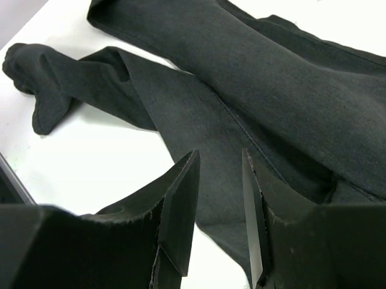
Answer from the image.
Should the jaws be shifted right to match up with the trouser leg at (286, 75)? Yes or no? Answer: yes
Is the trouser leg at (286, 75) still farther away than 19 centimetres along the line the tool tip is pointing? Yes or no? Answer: no
